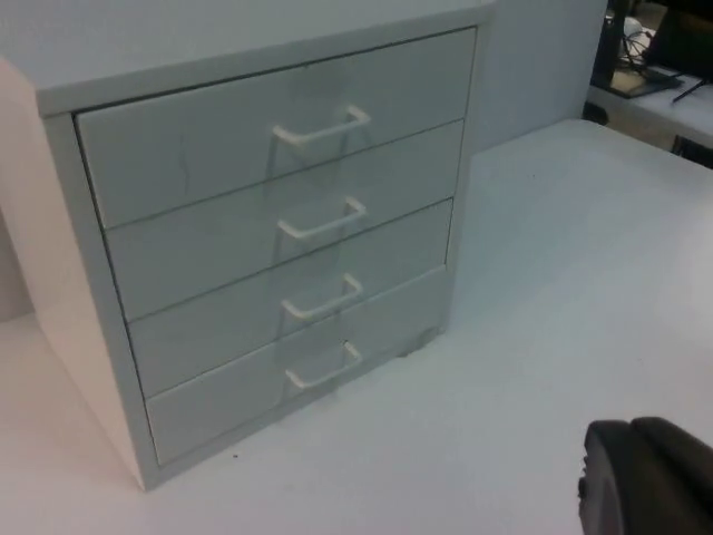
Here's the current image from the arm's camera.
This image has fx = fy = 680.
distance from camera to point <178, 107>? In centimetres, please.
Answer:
Looks like 40 centimetres.
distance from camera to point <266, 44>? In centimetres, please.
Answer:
Looks like 42 centimetres.
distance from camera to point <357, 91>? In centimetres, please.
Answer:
Looks like 49 centimetres.
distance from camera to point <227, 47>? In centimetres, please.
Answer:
Looks like 42 centimetres.
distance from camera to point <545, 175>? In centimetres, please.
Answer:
Looks like 105 centimetres.
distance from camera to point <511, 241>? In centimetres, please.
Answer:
Looks like 89 centimetres.
